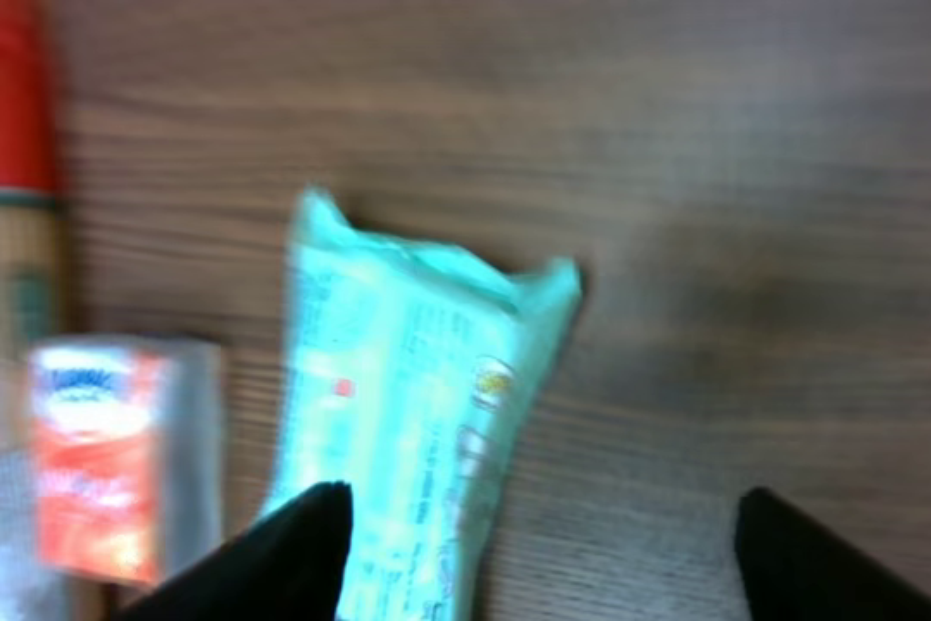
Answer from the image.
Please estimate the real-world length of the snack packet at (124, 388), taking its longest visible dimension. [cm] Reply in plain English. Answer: Roughly 7.5cm.
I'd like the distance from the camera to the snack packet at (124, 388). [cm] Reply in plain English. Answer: 16.1cm or so.
